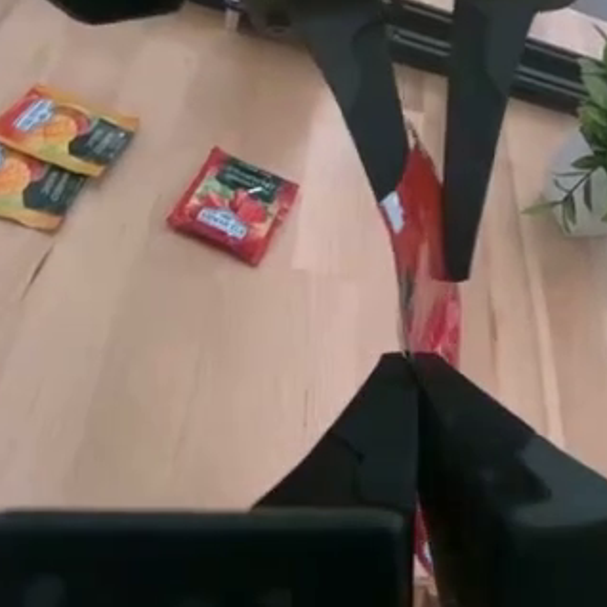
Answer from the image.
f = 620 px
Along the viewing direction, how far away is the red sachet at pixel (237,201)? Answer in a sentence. The z-distance from the camera to the red sachet at pixel (237,201) is 41.7 centimetres.
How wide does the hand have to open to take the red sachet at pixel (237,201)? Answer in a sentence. The real width of the red sachet at pixel (237,201) is roughly 6.3 centimetres.
